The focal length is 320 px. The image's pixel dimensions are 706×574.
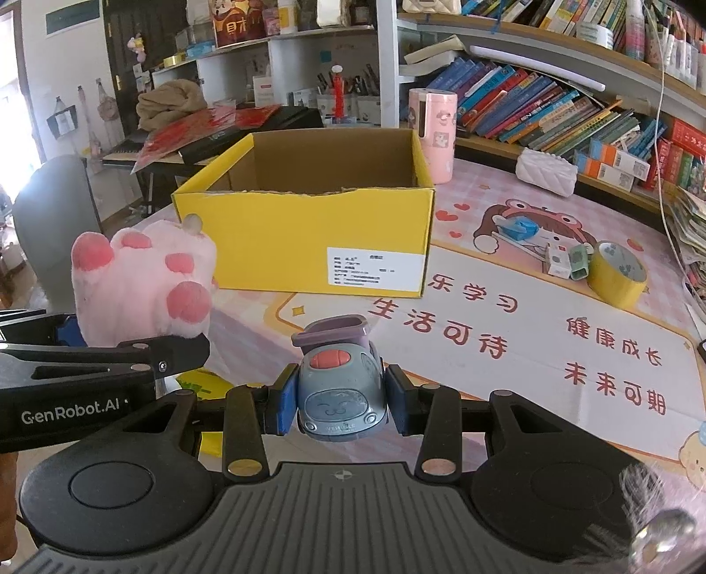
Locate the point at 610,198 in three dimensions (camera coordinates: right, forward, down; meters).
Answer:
(0.571, 0.501, -0.200)

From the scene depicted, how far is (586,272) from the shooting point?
315mm

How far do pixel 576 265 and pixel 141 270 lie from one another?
1.400 ft

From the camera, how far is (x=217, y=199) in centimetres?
27.0

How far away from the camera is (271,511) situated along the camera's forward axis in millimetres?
45

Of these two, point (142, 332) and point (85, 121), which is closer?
point (142, 332)

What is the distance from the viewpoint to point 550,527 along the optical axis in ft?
0.11

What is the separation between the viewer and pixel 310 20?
71.0 centimetres

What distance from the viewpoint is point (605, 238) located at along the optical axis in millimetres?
405

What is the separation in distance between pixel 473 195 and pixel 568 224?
0.17 m

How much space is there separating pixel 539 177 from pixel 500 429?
1.992 ft

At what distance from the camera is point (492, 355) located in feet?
0.86

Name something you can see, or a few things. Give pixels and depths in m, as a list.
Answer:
- yellow tape roll (618, 274): 0.276 m
- grey toy car (340, 389): 0.116 m
- pink canister (433, 133): 0.473 m

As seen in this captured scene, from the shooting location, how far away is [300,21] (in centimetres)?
71.4

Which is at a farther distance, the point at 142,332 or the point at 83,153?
the point at 83,153

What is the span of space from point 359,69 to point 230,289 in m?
0.93

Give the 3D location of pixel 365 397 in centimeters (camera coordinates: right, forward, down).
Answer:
(0.9, 11.5, 3.8)

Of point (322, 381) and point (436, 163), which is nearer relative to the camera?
point (322, 381)
